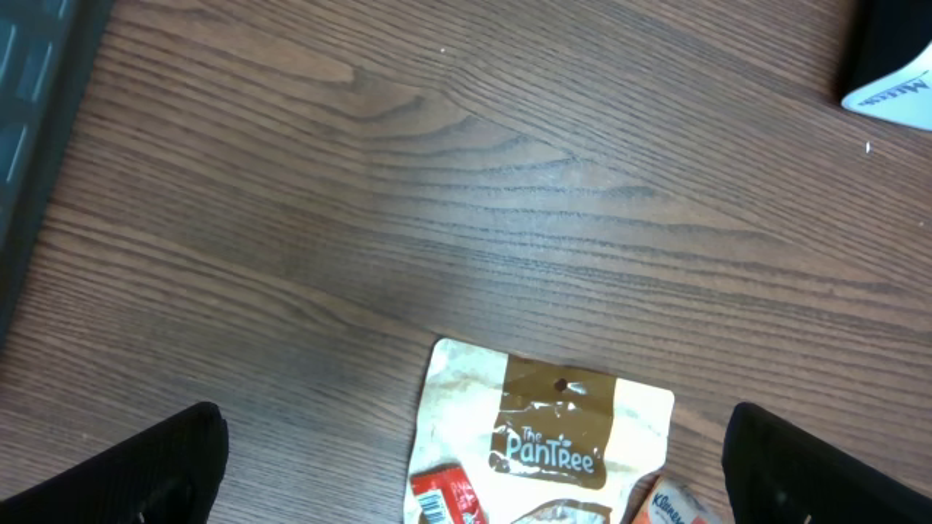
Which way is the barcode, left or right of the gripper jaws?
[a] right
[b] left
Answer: [b] left
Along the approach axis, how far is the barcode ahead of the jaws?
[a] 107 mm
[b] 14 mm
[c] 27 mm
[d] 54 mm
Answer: [a] 107 mm
